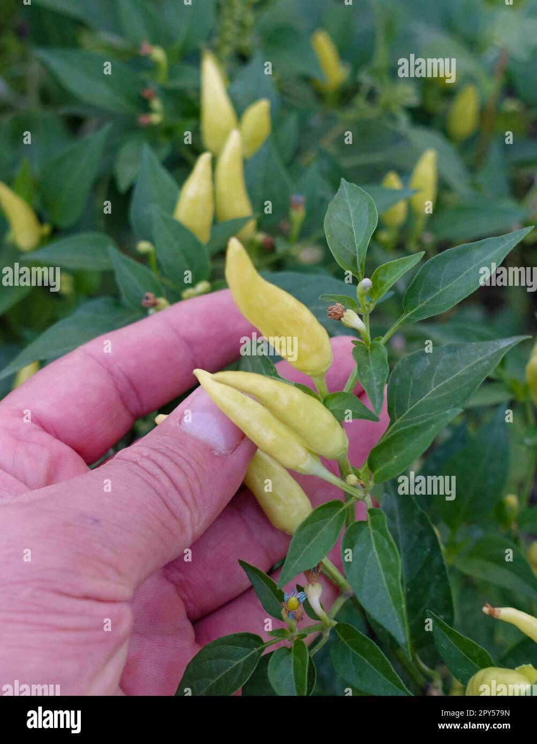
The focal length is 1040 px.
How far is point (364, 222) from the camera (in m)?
0.263
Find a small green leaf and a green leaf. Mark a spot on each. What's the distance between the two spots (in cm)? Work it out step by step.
Small green leaf: at (377, 572), depth ~ 24.6 cm
Green leaf: at (418, 564), depth ~ 30.9 cm
Gap across the image ~ 2.1 cm
Depth gap = 30.9 - 24.6 = 6.3 cm
Distance = sqrt(gap across the image**2 + depth gap**2) = sqrt(2.1**2 + 6.3**2) = 6.6 cm
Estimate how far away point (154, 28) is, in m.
0.397
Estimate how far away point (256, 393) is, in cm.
25.8
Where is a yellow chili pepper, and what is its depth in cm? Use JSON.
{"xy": [277, 314], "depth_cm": 26.0}
